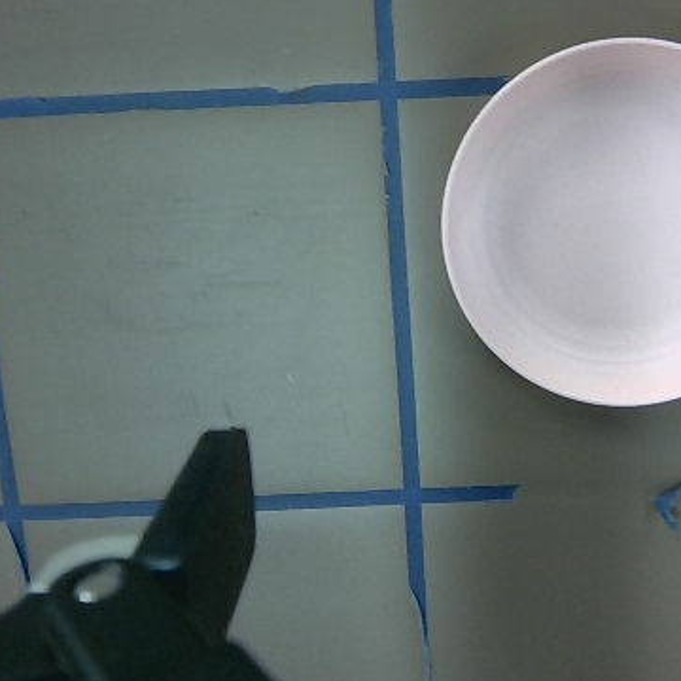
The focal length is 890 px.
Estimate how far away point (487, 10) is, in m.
0.468
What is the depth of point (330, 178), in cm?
48.3
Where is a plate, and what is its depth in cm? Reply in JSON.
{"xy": [627, 250], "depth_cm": 48.6}
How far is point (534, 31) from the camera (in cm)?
47.0
